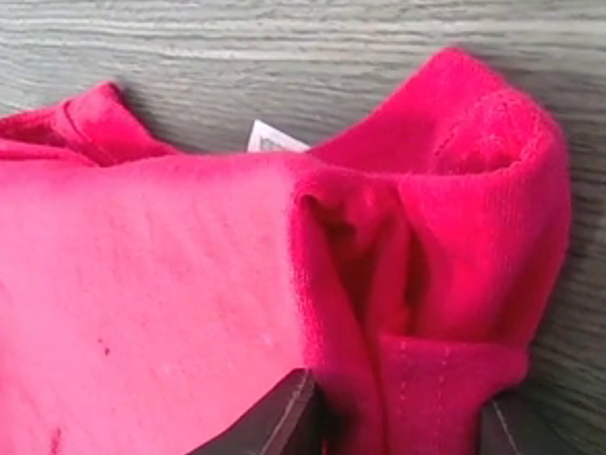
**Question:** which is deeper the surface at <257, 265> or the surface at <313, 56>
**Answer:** Between the surface at <313, 56> and the surface at <257, 265>, the one that lies farther from the camera is the surface at <313, 56>.

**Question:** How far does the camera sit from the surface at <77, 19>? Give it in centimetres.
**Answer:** From the lens, the surface at <77, 19> is about 26cm away.

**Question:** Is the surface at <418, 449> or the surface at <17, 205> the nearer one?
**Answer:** Weighing the surface at <418, 449> against the surface at <17, 205> for camera distance, the nearer is the surface at <418, 449>.

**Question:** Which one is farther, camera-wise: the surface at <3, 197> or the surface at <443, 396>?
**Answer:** Of the surface at <3, 197> and the surface at <443, 396>, the one farther from the camera is the surface at <3, 197>.

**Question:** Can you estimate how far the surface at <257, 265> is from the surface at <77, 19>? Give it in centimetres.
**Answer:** distance from the surface at <77, 19> to the surface at <257, 265> is roughly 15cm

